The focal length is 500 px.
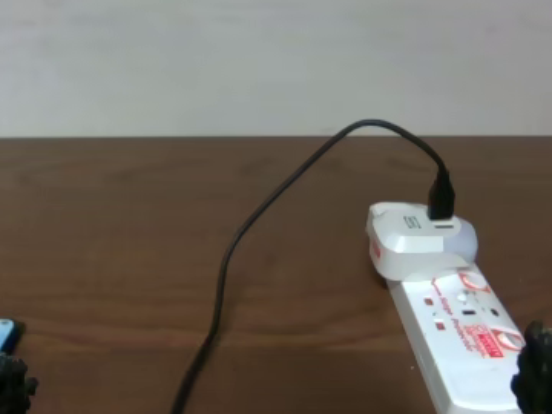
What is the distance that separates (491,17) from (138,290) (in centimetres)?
47.5

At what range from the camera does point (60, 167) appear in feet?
1.733

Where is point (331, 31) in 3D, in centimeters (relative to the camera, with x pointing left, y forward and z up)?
(-6.2, 55.9, 19.7)

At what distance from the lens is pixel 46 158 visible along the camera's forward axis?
0.549 meters

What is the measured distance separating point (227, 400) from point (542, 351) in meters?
0.230

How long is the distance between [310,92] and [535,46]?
25.9cm

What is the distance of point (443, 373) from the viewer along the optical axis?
11.00 inches

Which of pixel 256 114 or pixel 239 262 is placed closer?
pixel 239 262

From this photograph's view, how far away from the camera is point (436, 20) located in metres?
0.557

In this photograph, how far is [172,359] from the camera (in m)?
0.312

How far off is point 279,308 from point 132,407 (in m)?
0.120

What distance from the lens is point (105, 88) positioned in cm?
57.2

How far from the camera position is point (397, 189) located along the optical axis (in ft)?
1.670

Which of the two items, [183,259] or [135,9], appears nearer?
[183,259]

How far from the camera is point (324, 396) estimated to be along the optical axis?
0.293m

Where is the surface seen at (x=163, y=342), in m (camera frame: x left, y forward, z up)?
(0.074, 0.324, -0.089)

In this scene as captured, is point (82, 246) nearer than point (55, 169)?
Yes

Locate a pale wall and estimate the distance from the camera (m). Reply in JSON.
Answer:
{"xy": [227, 22], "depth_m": 0.549}
